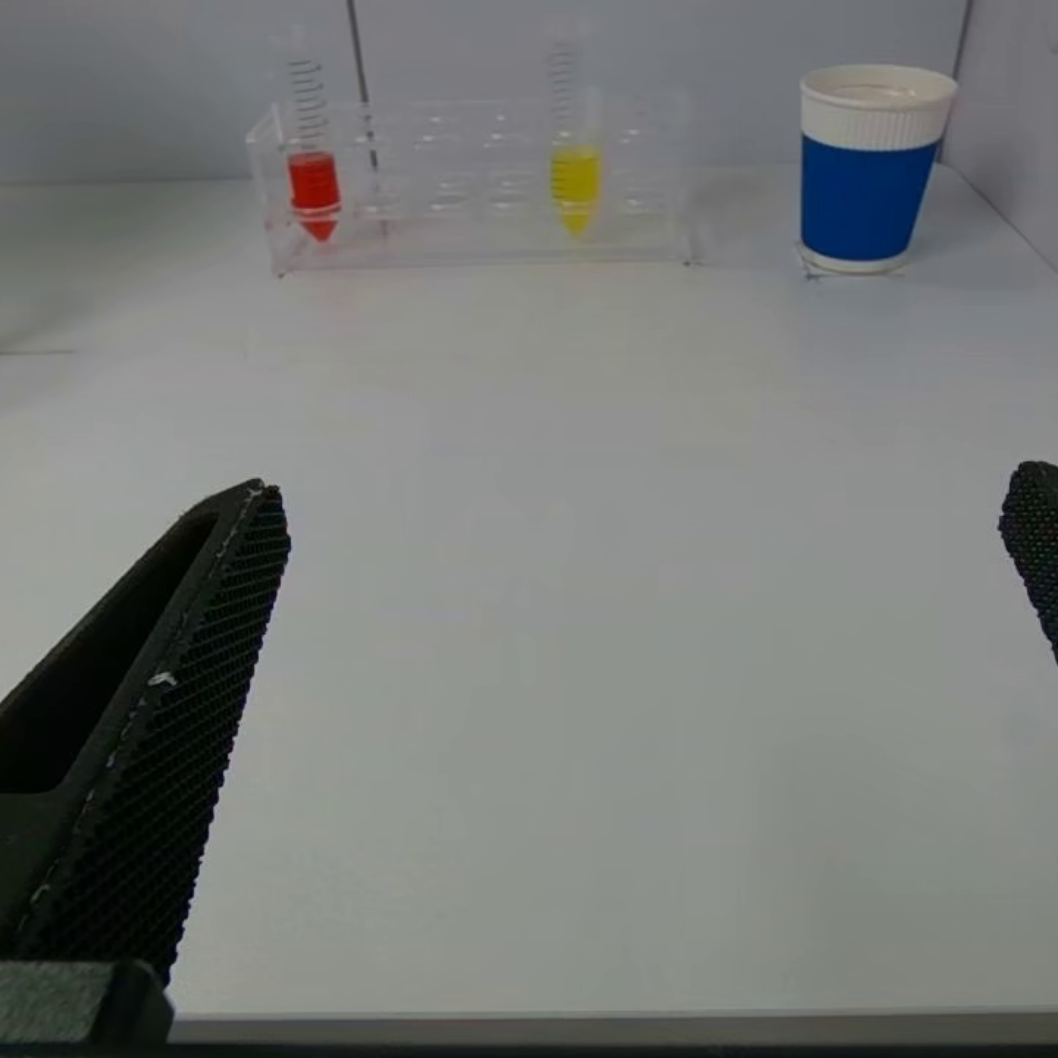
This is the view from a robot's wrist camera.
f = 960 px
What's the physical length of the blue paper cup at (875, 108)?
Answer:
The physical length of the blue paper cup at (875, 108) comes to roughly 11.1 centimeters.
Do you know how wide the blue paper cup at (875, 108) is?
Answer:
The width across the blue paper cup at (875, 108) works out to 6.3 centimeters.
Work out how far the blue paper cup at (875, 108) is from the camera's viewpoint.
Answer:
In this image, the depth of the blue paper cup at (875, 108) is roughly 45.7 centimeters.
